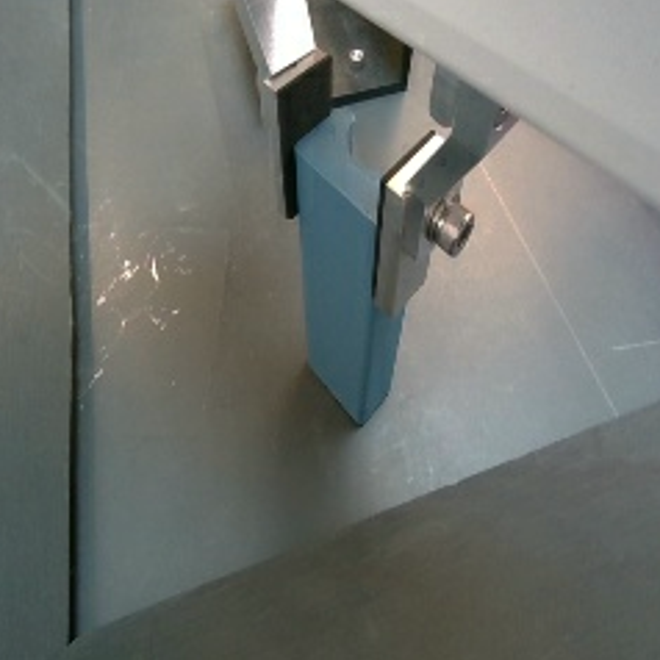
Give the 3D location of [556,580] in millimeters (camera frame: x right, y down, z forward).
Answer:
(69, 57, 132)

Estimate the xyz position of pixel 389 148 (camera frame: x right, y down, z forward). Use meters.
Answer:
(0.039, -0.090, 0.283)

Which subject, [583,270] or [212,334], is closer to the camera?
[212,334]

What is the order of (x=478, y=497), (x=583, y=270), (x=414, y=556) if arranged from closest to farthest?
(x=414, y=556)
(x=478, y=497)
(x=583, y=270)

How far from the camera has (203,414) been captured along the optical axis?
20.5 cm

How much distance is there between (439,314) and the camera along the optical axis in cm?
23.2

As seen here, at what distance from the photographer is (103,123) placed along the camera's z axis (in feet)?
0.934

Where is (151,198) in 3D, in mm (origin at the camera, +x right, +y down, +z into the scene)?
(-108, -60, 259)

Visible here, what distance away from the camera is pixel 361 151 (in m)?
0.282

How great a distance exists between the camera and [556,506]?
6.31 inches

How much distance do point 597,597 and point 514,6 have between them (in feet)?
0.394

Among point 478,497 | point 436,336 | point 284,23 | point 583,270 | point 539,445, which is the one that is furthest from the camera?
point 583,270

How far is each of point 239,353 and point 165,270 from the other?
2.36 inches

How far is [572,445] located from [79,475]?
0.220 m

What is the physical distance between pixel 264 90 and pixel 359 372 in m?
0.093

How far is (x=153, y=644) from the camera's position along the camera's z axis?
0.150 m

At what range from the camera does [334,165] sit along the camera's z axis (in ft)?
0.461

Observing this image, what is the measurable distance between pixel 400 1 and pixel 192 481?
0.166m

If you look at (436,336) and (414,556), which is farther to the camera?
(436,336)

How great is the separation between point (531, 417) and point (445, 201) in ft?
0.424

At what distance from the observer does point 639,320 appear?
0.772 ft

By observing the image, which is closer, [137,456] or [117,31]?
[137,456]

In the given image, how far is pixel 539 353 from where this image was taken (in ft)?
0.738
